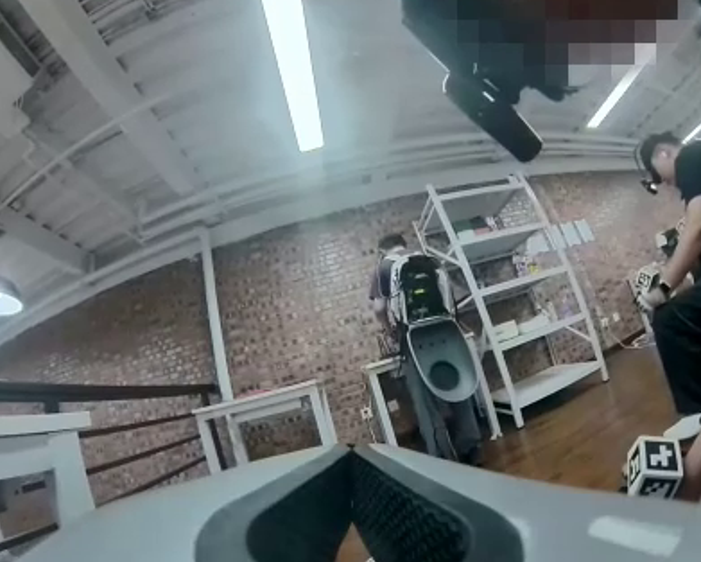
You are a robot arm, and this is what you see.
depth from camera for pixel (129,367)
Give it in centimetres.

Close to 226.4cm.

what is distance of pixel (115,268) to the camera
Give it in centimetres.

Roughly 248.8cm from the viewpoint.

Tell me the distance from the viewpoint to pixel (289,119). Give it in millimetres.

Around 2246mm.

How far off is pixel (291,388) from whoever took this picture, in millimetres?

Depth: 1446mm.

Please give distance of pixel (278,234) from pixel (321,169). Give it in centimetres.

That's roughly 75.5cm.

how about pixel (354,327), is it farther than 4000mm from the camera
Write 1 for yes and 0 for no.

0

